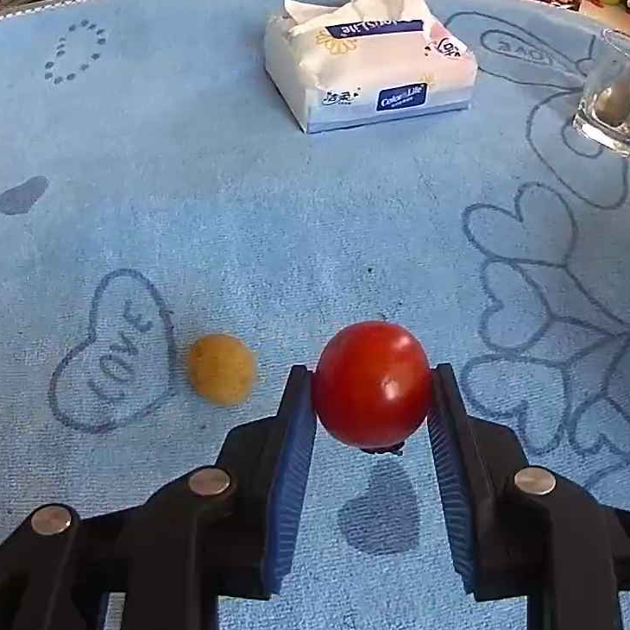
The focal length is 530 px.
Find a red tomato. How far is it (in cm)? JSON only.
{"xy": [373, 384], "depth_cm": 10.7}
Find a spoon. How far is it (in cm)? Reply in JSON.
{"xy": [623, 99], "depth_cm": 34.1}
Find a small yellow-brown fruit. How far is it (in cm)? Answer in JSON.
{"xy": [222, 367], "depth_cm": 19.0}
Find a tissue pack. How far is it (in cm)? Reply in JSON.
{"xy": [368, 65], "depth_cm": 31.6}
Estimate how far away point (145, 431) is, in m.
0.18
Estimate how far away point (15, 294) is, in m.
0.21
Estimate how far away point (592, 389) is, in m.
0.22
